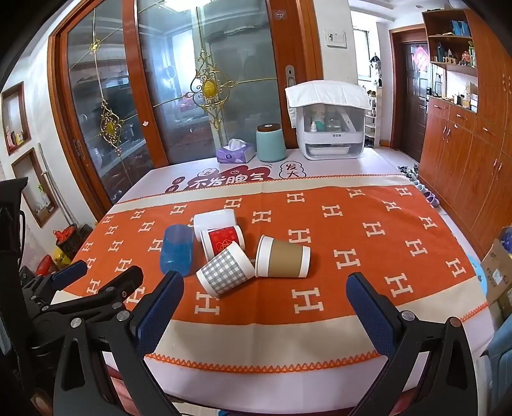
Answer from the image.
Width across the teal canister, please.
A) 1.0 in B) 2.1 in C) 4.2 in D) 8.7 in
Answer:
C) 4.2 in
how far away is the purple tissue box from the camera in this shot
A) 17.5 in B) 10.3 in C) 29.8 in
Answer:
C) 29.8 in
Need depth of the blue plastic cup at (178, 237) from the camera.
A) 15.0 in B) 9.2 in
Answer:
A) 15.0 in
